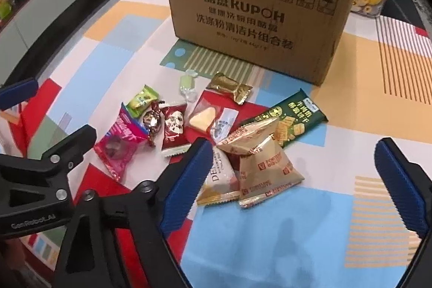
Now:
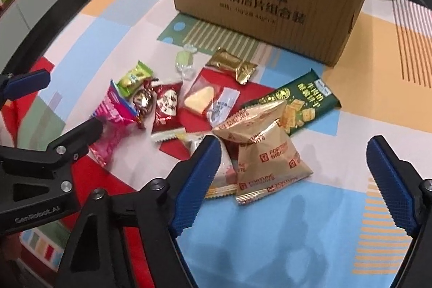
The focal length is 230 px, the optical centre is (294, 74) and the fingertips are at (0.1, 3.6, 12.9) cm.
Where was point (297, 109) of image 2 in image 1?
[288, 125]
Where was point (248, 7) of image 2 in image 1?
[242, 35]
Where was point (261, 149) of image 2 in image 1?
[259, 159]
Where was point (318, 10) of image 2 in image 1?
[304, 38]
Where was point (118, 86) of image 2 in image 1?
[128, 108]
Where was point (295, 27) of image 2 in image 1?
[284, 53]
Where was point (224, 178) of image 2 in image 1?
[228, 185]
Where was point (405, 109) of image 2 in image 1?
[387, 121]
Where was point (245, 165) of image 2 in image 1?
[245, 173]
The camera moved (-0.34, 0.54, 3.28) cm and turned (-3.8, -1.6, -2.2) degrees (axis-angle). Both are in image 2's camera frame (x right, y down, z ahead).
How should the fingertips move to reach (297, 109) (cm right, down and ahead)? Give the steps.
Match in image 1: (288, 125)
Lens distortion: small
Corrected for the turn = (288, 125) rotated by (3.8, 1.6, 2.2) degrees = (293, 109)
Disparity in x = 293 - 297 = -4 px, too small to triangulate
Estimated depth ~ 21.9 cm
Right of the camera = (x - centre x) * depth / focal length = (297 - 294) * 21.9 / 230 = 0.3 cm
Down from the camera = (y - centre y) * depth / focal length = (109 - 74) * 21.9 / 230 = 3.3 cm
From the fingertips = (right, down, depth) - fingertips = (0.3, 3.3, 21.9) - (0.1, 3.6, 12.9) = (0.2, -0.3, 9.0) cm
Between the fingers? no
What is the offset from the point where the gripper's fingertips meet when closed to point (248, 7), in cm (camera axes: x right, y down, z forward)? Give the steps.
Match in image 1: (242, 35)
Lens distortion: too large to triangulate
Estimated depth ~ 24.0 cm
Right of the camera ~ -4.9 cm
Down from the camera ~ -7.3 cm
From the fingertips = (right, down, depth) - fingertips = (-4.9, -7.3, 24.0) - (0.1, 3.6, 12.9) = (-5.0, -10.9, 11.1) cm
Between the fingers? no
